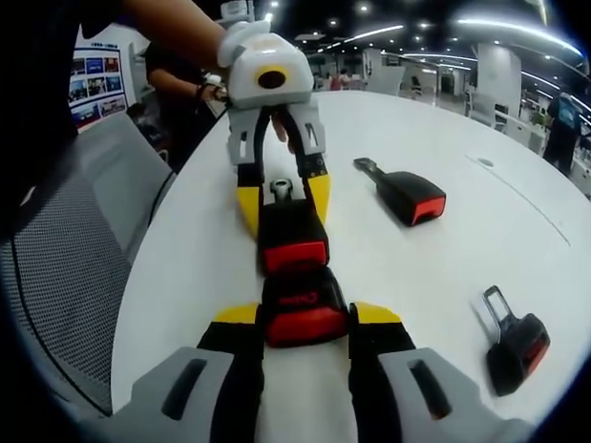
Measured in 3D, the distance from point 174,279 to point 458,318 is 9.5 inches.
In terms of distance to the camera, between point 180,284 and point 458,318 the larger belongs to point 180,284.
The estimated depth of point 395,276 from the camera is 5.4 inches.
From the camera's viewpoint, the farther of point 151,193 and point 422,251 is point 151,193.
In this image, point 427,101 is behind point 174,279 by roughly 134.3 inches.
